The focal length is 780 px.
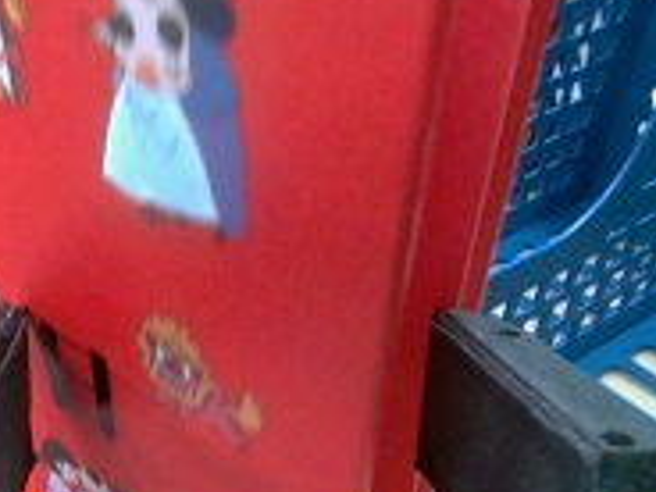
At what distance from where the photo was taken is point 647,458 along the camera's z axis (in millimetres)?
72

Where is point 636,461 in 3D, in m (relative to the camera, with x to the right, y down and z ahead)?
(0.026, 0.019, 0.071)

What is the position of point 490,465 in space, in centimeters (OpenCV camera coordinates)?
(1.6, 2.3, 8.4)

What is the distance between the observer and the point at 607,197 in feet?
1.003

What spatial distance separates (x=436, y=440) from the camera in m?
0.093

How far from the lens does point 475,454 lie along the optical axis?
86mm

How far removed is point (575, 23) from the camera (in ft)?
1.321

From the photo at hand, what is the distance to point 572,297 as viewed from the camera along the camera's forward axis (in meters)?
0.331

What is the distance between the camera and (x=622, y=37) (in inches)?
17.01

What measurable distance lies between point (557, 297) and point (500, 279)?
4.8 centimetres

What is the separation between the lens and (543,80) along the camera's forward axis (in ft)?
1.326

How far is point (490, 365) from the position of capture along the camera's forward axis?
84mm

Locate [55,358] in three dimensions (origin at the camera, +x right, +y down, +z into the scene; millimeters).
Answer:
(-43, 17, 115)

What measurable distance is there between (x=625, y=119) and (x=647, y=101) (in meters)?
0.015
